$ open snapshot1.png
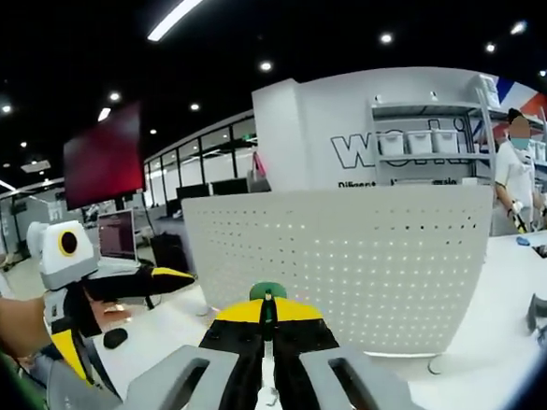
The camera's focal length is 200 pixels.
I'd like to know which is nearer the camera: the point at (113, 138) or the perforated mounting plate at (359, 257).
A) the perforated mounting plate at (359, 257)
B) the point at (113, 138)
A)
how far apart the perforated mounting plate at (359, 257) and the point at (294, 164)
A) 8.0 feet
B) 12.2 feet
A)
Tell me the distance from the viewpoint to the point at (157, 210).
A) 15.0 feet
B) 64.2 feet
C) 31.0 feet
A)
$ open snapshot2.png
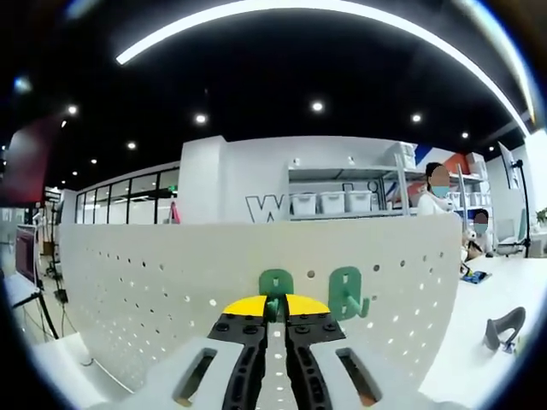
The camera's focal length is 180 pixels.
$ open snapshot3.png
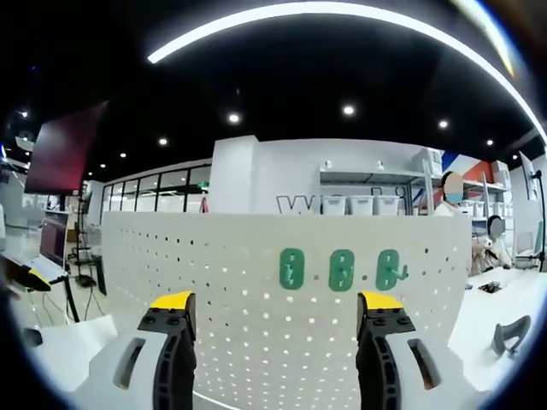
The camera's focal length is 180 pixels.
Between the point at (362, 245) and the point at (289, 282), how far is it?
0.3 feet
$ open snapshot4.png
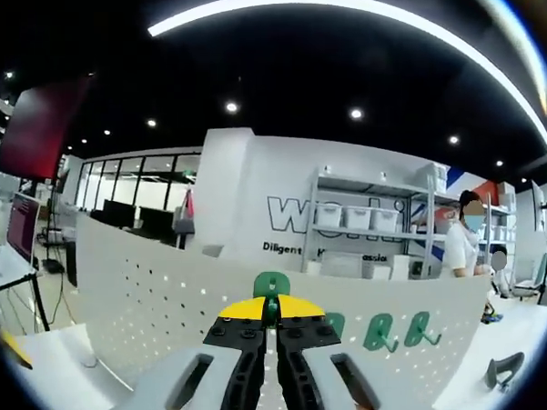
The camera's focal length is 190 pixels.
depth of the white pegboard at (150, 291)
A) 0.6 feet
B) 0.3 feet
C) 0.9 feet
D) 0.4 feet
A)
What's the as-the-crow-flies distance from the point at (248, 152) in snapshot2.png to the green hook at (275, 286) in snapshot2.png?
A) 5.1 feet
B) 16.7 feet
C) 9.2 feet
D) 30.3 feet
C)
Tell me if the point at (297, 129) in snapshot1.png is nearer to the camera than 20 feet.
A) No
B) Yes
B)
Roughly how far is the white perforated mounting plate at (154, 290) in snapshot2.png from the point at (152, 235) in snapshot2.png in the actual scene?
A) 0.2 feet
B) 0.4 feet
A)
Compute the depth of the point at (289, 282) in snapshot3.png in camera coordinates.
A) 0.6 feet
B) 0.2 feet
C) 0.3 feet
A)
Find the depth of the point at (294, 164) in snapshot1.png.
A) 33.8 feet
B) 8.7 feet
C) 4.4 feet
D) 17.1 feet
B)
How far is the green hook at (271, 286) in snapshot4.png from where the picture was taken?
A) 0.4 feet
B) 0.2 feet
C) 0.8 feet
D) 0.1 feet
A)
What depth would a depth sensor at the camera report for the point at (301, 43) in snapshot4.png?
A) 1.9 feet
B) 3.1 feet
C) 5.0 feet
C)
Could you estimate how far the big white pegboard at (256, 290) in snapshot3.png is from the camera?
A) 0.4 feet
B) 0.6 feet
B)
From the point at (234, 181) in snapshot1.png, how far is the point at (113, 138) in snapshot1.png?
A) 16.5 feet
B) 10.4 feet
B)
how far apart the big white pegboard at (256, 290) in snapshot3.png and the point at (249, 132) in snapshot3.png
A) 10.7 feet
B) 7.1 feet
A)
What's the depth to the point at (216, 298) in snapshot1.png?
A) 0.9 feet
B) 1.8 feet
B)
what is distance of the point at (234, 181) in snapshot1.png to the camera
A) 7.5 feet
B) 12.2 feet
B)
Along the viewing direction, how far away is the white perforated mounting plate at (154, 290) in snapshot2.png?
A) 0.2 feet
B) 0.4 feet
B)
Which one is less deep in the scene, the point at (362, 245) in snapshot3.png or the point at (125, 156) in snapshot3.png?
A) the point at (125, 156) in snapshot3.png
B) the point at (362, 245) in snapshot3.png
B)
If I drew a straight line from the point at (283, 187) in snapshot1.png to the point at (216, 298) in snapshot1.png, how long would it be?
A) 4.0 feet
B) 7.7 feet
B)
